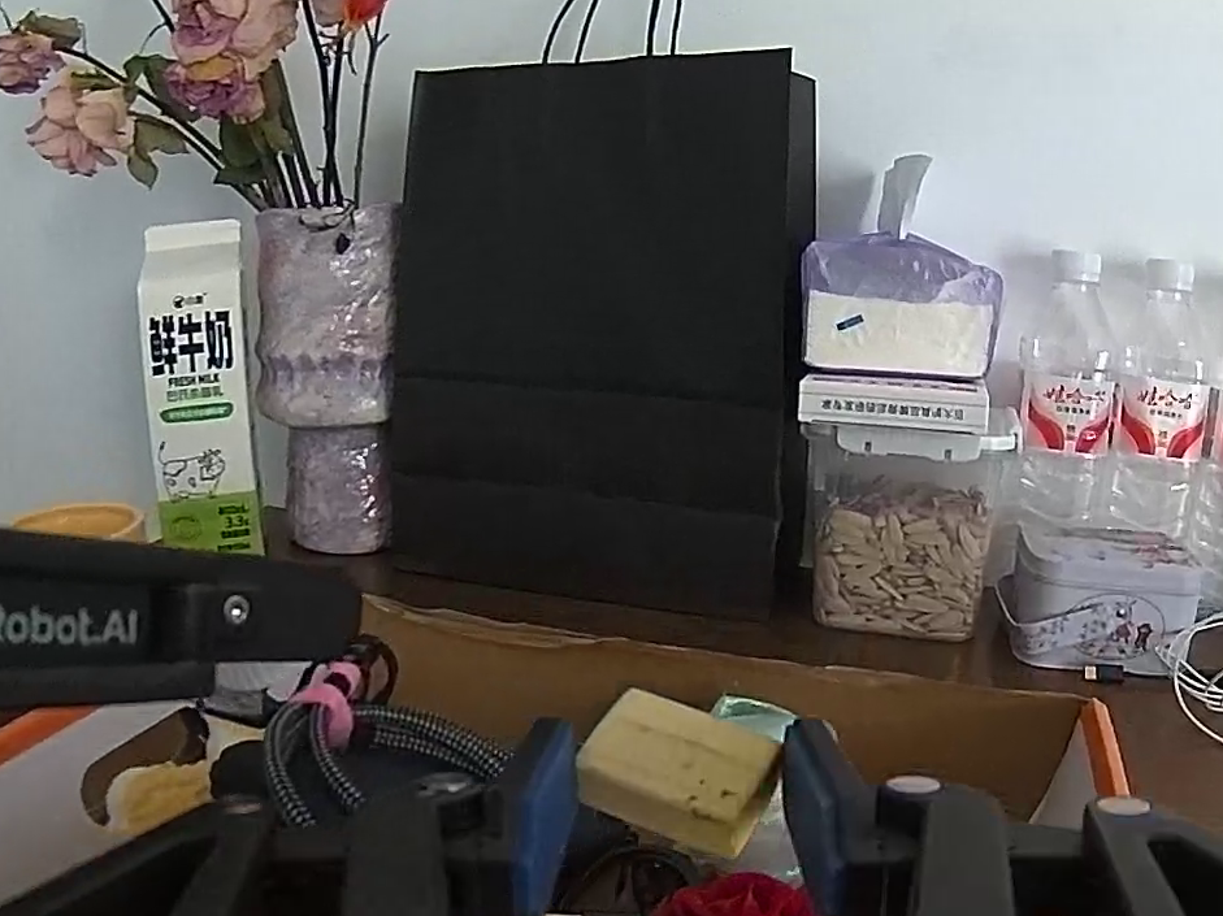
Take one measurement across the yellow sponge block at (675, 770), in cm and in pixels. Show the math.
Real span ≈ 2.1 cm
Endpoints: (649, 832), (701, 711)
Apparent span = √((701 - 649)² + (832 - 711)²) = 132 px
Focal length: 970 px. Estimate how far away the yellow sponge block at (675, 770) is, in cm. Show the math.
Distance from the camera = focal length × real span / apparent span = 970 × 2.1 / 132 = 15.4 cm
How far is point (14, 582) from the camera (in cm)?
8.1
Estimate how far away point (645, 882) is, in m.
0.294
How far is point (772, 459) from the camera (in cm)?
53.9
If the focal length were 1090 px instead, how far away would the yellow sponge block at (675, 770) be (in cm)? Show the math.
Distance from the camera = focal length × real span / apparent span = 1090 × 2.1 / 132 = 17.3 cm
